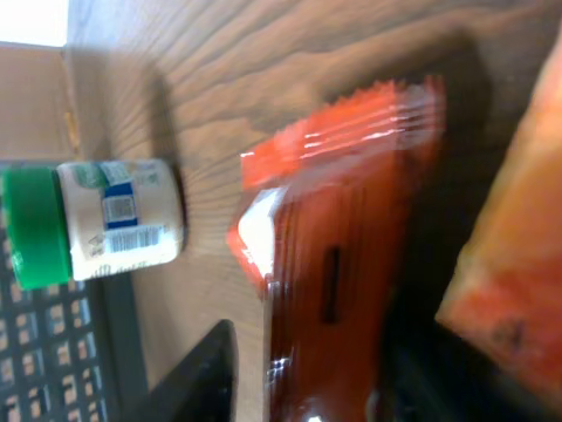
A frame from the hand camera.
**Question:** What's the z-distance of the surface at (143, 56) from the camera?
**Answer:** 247 millimeters

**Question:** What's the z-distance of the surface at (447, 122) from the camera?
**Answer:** 71 millimeters

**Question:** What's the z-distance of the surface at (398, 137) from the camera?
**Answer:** 61 millimeters

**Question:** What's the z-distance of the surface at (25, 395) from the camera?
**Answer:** 368 millimeters

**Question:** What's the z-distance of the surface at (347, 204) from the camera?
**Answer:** 63 millimeters

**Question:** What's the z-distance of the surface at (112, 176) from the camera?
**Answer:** 200 millimeters

